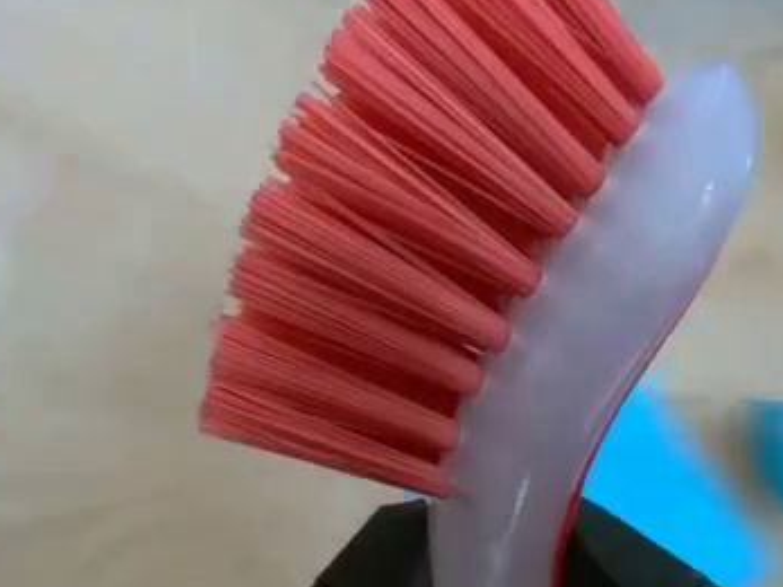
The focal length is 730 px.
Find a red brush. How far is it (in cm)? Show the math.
Position in the image: (490, 220)
Edge pixels: (234, 286), (618, 402)
Span in the image = sqrt((618 - 234)^2 + (402 - 286)^2) = 401 px
Actual span ≈ 4.2 cm
Depth = focal length * actual span / span in the image = 730 * 4.2 / 401 = 7.6 cm
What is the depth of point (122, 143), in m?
0.158
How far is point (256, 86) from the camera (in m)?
0.172
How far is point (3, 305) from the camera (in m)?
0.145
